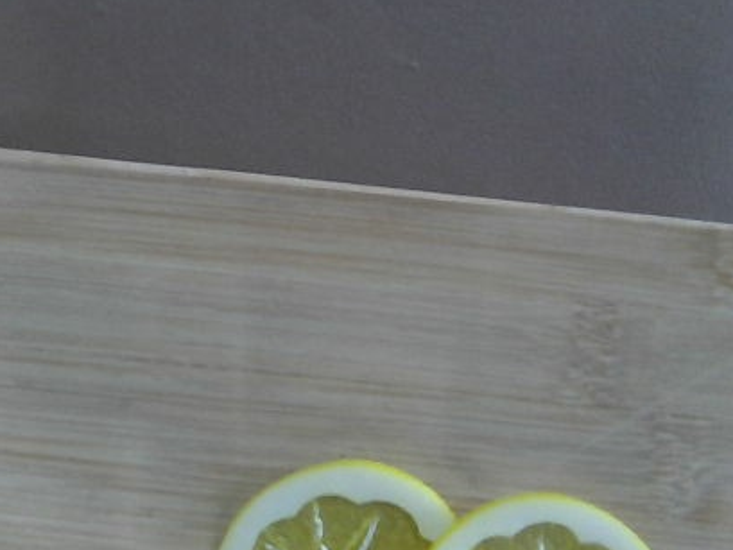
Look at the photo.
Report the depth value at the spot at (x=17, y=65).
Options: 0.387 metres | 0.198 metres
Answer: 0.198 metres
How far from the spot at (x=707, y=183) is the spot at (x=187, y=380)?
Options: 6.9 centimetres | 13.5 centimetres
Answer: 13.5 centimetres
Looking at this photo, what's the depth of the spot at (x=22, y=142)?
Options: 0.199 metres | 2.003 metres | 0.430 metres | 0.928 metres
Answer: 0.199 metres
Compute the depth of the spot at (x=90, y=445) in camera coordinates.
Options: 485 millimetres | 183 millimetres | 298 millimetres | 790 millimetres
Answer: 183 millimetres
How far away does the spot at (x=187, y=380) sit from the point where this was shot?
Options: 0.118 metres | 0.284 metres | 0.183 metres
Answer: 0.183 metres
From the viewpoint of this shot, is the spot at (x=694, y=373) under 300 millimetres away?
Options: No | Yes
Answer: Yes
